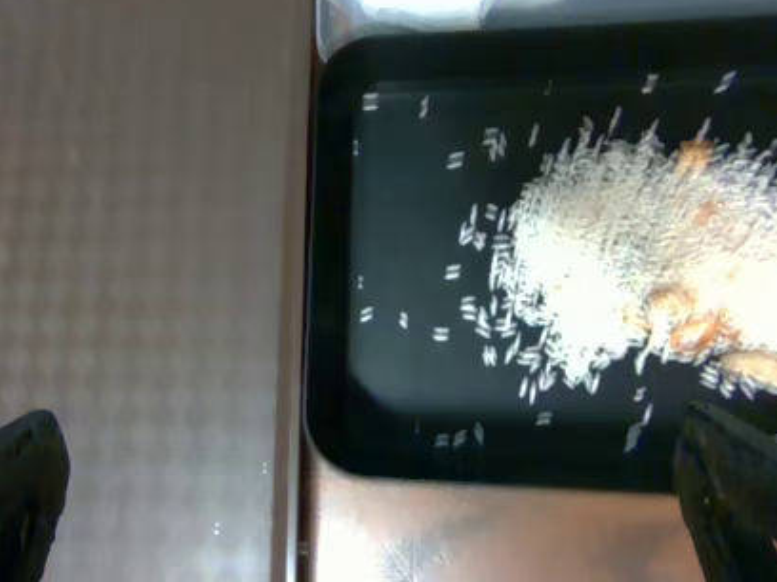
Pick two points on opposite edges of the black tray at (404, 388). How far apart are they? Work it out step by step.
Actual size ≈ 19.2 cm
Opposite edges: (638, 25), (638, 489)
Size in the image = 489 - 25 = 464 px
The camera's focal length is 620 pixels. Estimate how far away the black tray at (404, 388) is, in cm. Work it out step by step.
Depth = focal length * actual size / size in the image = 620 * 19.2 / 464 = 25.7 cm
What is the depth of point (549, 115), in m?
0.29
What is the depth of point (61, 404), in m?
0.30
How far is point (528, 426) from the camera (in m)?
0.27
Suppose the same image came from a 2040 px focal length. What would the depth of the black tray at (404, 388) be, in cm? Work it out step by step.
Depth = focal length * actual size / size in the image = 2040 * 19.2 / 464 = 84.4 cm
